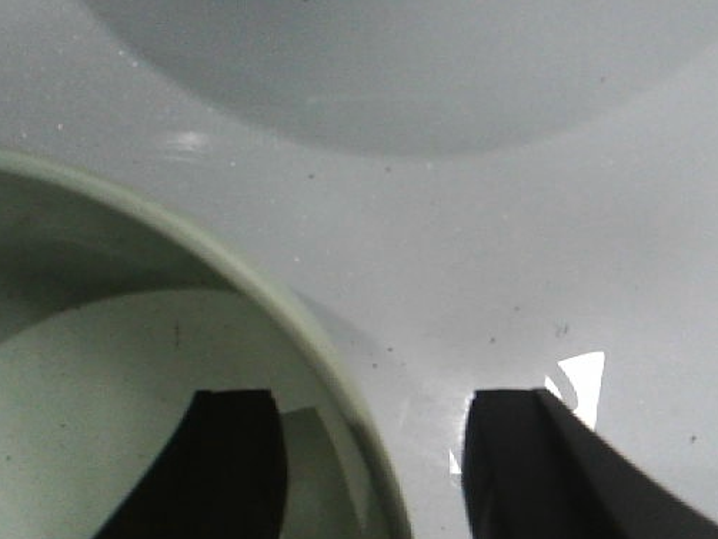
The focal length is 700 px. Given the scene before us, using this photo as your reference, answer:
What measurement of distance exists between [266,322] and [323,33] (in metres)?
0.062

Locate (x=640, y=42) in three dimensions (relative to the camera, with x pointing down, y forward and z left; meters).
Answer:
(-0.046, 0.141, -0.056)

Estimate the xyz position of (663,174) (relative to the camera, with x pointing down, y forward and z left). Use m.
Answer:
(-0.020, 0.146, -0.063)

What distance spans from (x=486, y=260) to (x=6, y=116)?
106 millimetres

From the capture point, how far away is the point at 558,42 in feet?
0.465

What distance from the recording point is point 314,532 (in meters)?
0.156

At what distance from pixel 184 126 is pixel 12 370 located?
0.068 metres

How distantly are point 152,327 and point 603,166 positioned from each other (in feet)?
0.334

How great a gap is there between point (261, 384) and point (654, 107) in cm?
10.0

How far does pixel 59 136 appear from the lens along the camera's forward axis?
14.9 centimetres

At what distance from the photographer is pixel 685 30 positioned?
14.0cm

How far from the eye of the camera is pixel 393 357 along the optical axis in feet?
0.508

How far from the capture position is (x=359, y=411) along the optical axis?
0.515 feet

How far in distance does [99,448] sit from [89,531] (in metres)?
0.020

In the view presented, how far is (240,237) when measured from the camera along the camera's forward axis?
15.1cm

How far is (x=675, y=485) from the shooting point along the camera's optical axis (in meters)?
0.157

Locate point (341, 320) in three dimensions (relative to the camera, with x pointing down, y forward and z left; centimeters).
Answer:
(1.1, 15.4, 0.4)

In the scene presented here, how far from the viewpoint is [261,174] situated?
0.487 ft
